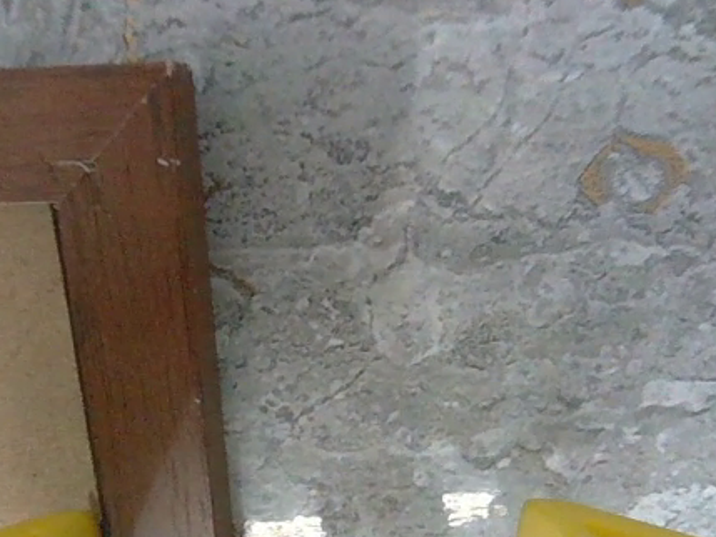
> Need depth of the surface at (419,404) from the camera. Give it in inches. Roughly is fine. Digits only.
4
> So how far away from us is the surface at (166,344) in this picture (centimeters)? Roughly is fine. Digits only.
8
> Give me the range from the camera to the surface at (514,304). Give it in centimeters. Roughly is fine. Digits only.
10
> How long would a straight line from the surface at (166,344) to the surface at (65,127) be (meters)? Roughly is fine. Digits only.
0.03
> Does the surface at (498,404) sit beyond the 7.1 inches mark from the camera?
no
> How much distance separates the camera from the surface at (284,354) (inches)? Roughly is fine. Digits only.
4
